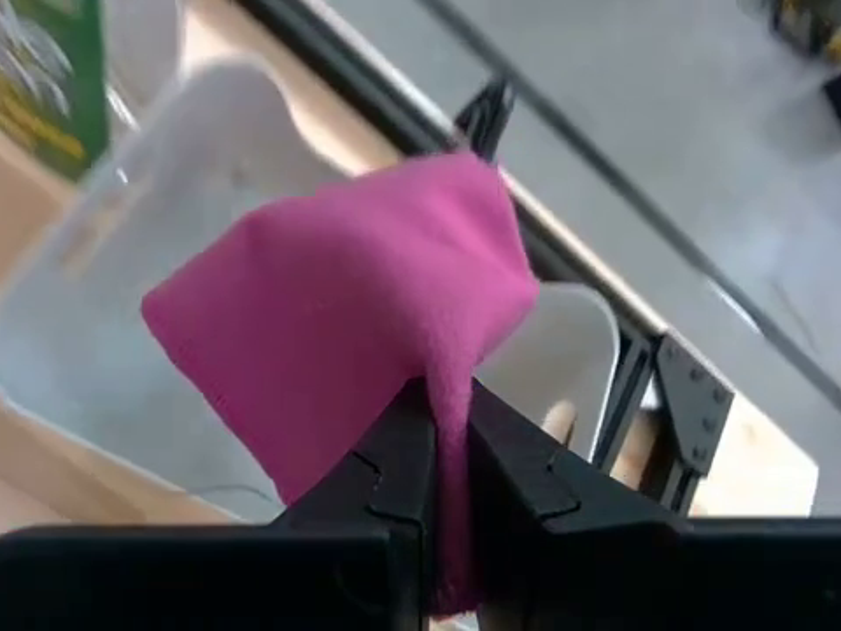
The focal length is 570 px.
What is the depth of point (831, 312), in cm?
184.0
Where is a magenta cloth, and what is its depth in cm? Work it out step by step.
Pixel: (361, 288)
Opposite edges: (274, 479), (530, 275)
Span in the image = √((530 − 274)² + (479 − 275)²) = 327 px
True span ≈ 7.2 cm
Depth = focal length × true span ÷ span in the image = 570 × 7.2 ÷ 327 = 12.6 cm
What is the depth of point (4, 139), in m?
0.238
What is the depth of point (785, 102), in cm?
208.8
